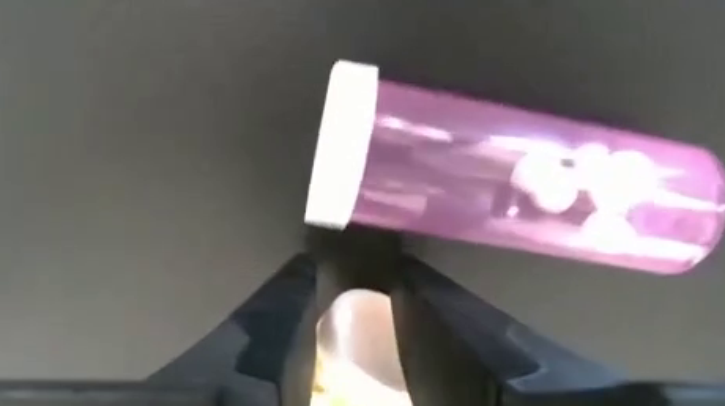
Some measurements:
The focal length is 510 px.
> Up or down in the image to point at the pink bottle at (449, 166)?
Should be up.
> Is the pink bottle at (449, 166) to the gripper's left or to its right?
Right!
